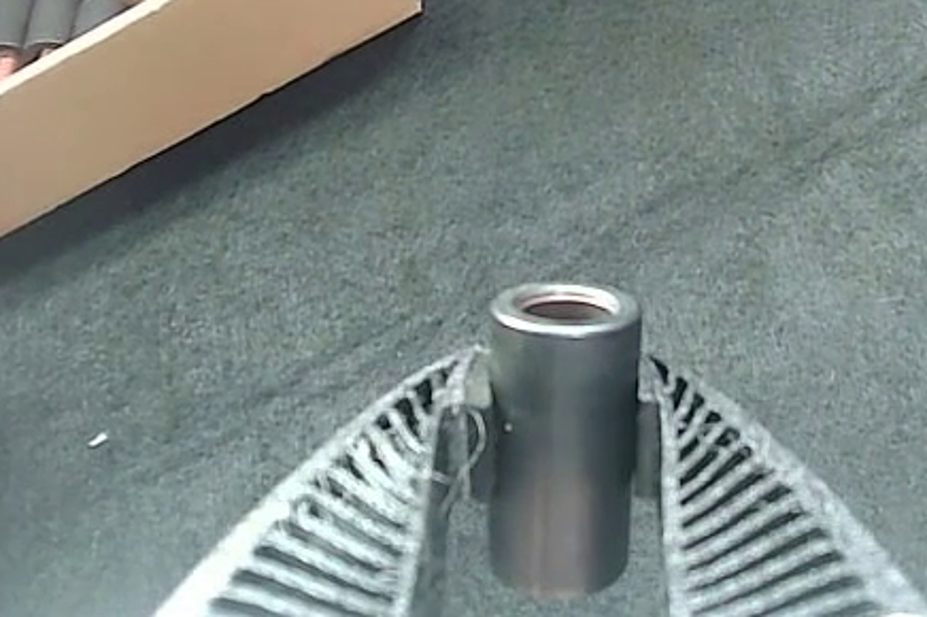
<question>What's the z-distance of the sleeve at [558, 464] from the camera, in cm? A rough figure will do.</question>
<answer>12 cm.</answer>
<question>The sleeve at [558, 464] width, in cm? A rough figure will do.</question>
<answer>2 cm.</answer>
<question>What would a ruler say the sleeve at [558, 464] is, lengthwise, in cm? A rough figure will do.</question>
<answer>4 cm.</answer>
